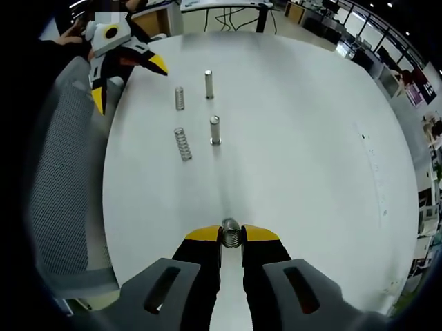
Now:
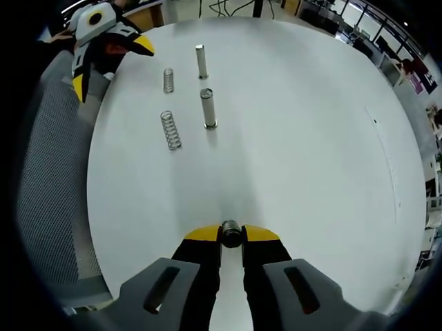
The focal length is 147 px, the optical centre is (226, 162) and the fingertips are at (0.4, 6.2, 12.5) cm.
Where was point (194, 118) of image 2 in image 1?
[202, 133]
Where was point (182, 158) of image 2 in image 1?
[191, 168]
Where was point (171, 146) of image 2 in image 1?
[183, 158]
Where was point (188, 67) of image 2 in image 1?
[196, 86]
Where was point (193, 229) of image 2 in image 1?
[193, 229]
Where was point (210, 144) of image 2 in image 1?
[215, 157]
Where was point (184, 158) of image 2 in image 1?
[193, 168]
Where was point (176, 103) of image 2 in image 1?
[186, 119]
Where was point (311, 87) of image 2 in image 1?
[305, 106]
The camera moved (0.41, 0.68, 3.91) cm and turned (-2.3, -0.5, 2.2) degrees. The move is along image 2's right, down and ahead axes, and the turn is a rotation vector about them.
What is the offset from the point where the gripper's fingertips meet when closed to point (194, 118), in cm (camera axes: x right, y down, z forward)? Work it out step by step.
Match in image 1: (202, 133)
Lens distortion: too large to triangulate
Depth by eye: about 17.7 cm
Right of the camera: about -4.1 cm
Down from the camera: about -5.6 cm
From the fingertips = (right, down, depth) - fingertips = (-4.1, -5.6, 17.7) - (0.4, 6.2, 12.5) = (-4.5, -11.8, 5.2) cm
Is that point where the fingertips would close? no
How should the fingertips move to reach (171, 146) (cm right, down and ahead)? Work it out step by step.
Match in image 1: (183, 158)
Lens distortion: too large to triangulate
Depth by eye: about 16.5 cm
Right of the camera: about -6.6 cm
Down from the camera: about -1.9 cm
From the fingertips = (right, down, depth) - fingertips = (-6.6, -1.9, 16.5) - (0.4, 6.2, 12.5) = (-7.0, -8.1, 4.0) cm
Is that point where the fingertips would close? no
